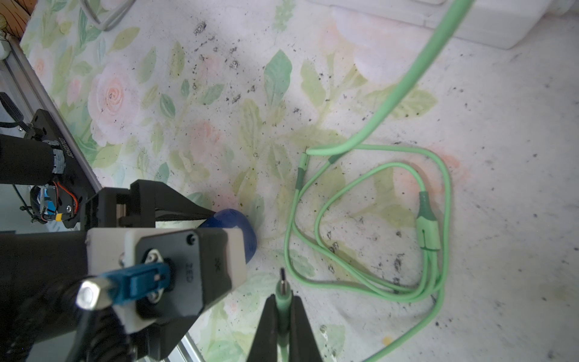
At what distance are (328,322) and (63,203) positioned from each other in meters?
0.396

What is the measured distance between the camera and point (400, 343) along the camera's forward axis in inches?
6.34

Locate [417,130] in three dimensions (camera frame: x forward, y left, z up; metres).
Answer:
(0.163, -0.107, 0.044)

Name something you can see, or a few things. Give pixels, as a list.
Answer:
- coiled green cable (370,146)
- cable plug (283,292)

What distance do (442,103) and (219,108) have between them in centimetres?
20.8

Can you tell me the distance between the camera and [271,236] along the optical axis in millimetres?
202

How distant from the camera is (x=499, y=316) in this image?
0.471ft

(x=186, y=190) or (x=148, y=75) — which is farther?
(x=148, y=75)

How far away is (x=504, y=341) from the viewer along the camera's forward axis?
143 millimetres

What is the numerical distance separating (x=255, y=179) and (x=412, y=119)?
0.148m

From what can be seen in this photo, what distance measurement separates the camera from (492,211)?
14.6 centimetres

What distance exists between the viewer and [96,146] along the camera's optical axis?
11.56 inches

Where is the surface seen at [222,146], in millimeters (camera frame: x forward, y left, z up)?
(223, 68, 44)

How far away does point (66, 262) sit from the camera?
117 mm

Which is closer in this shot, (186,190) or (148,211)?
(148,211)

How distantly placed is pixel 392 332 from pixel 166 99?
32.9 centimetres

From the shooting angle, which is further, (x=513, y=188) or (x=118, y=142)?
(x=118, y=142)

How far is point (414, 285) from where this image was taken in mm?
161
